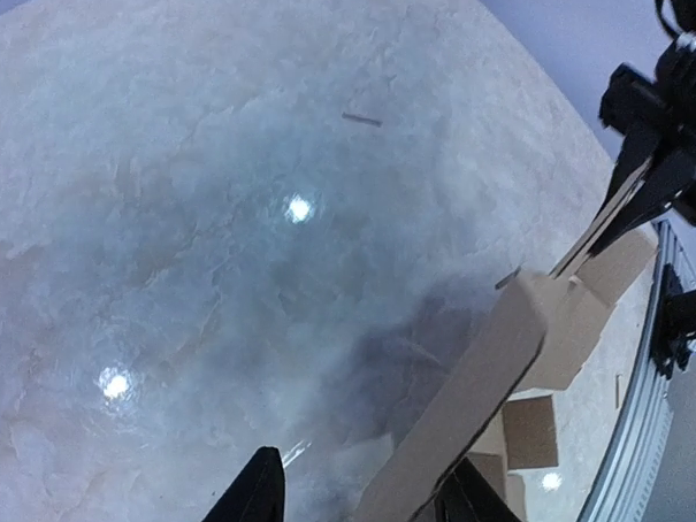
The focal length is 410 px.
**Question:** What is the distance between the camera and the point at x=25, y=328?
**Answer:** 0.18 metres

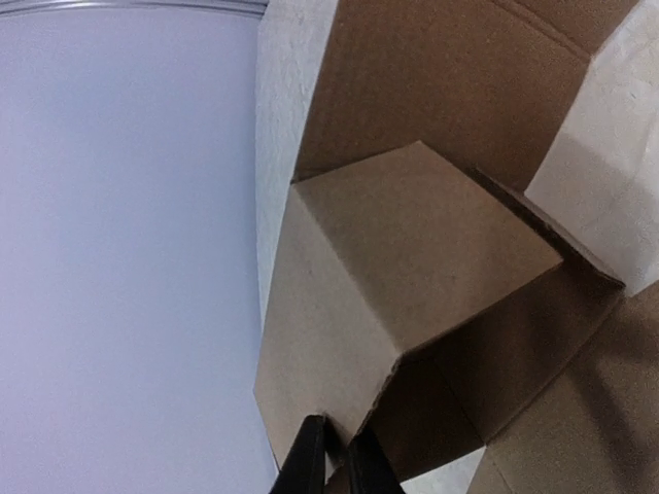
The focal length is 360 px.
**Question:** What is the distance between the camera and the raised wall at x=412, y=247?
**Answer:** 0.08 metres

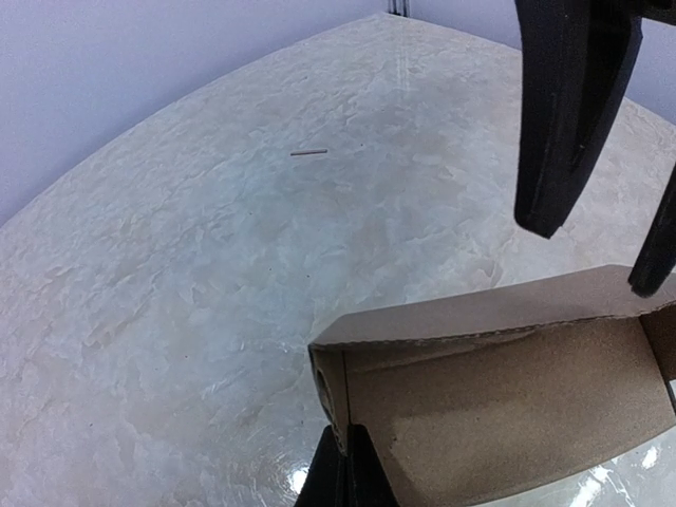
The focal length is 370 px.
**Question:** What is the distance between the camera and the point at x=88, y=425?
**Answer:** 0.21 metres

